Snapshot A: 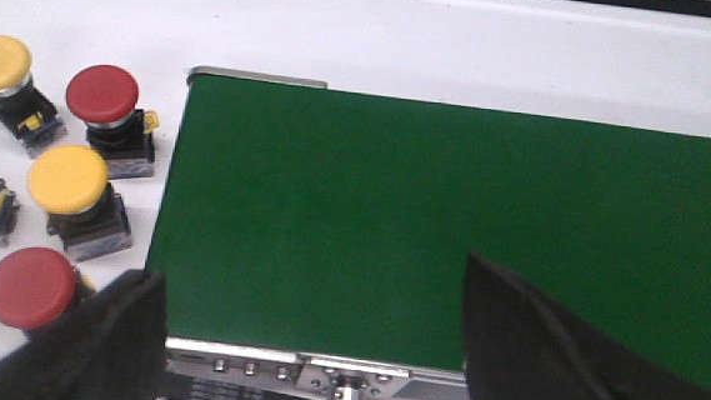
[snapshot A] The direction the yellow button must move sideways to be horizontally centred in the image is right.
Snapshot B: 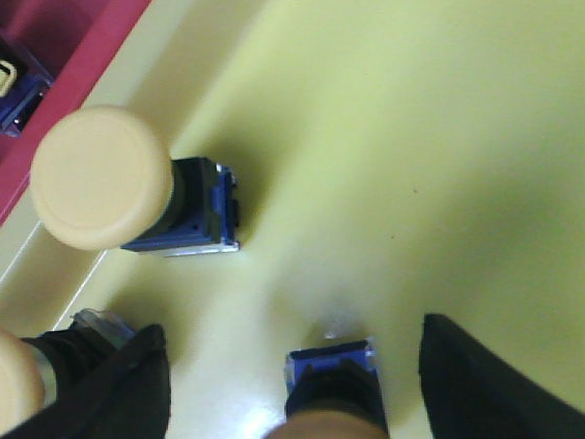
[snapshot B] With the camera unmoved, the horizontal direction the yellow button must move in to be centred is right.
